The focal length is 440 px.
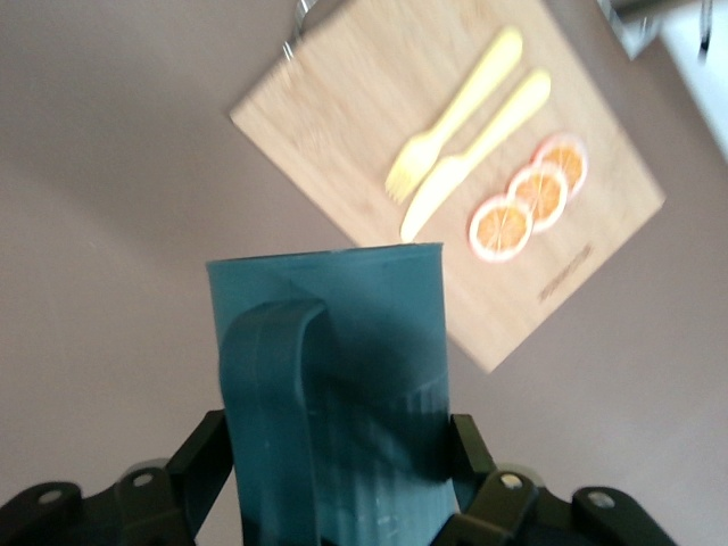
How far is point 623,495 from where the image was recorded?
102 mm

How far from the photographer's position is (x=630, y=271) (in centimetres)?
45.3

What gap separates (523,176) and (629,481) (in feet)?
1.403

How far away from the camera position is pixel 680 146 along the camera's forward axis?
1.393 ft

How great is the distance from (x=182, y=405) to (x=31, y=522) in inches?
12.46

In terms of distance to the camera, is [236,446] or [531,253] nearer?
[236,446]

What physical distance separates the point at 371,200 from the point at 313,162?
0.055 m

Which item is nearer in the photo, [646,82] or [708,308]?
[646,82]

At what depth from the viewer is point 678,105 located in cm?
41.2

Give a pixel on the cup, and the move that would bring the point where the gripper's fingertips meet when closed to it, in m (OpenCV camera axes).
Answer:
(340, 365), offset (0.003, -0.039, -0.050)

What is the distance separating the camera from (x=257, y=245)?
1.194ft

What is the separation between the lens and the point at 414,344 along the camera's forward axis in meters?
0.122

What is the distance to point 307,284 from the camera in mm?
111

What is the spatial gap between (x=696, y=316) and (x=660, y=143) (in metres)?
0.207

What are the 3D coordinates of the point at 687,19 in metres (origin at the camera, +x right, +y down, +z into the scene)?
(0.288, -0.232, 0.395)

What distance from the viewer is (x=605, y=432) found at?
51.3 cm

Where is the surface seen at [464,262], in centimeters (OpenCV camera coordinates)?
(8.6, -1.4, 39.3)

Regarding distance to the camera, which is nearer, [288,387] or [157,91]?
[288,387]
